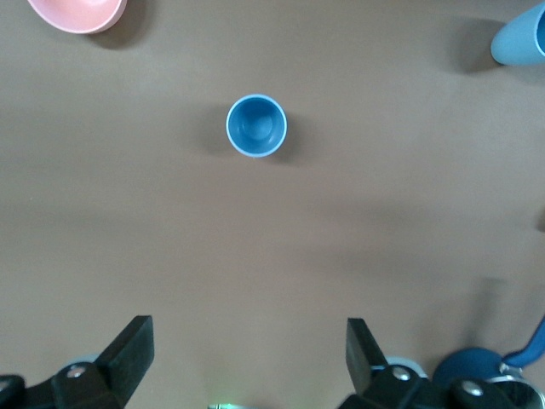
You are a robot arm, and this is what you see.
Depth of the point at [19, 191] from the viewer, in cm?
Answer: 55.7 centimeters.
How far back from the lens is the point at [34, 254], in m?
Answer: 0.588 meters.
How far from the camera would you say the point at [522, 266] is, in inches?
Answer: 23.4 inches.
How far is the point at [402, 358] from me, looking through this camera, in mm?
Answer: 648 millimeters.
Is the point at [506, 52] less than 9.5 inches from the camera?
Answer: No.
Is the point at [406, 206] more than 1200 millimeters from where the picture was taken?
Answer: No.
